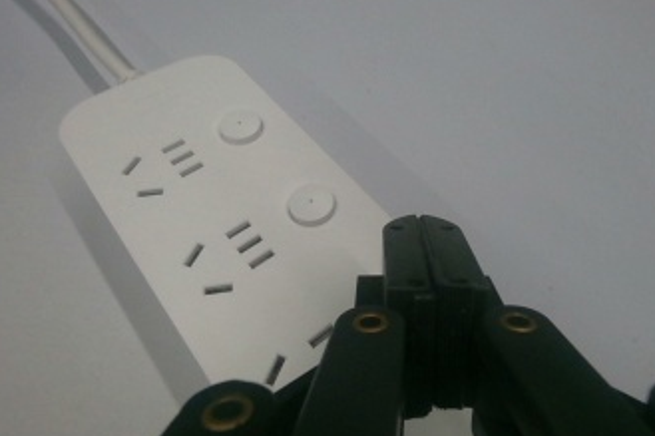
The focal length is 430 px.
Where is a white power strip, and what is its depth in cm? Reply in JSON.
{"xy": [229, 225], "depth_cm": 13.0}
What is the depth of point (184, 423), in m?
0.054
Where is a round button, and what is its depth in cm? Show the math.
Position in the image: (311, 204)
Edges: (295, 221), (328, 189)
Size in pixels = sqrt((328 - 295)^2 + (221 - 189)^2) = 46 px
Physical size ≈ 1.5 cm
Depth = focal length * physical size / size in pixels = 430 * 1.5 / 46 = 14.0 cm
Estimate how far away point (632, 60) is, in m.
0.235
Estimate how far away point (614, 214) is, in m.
0.180
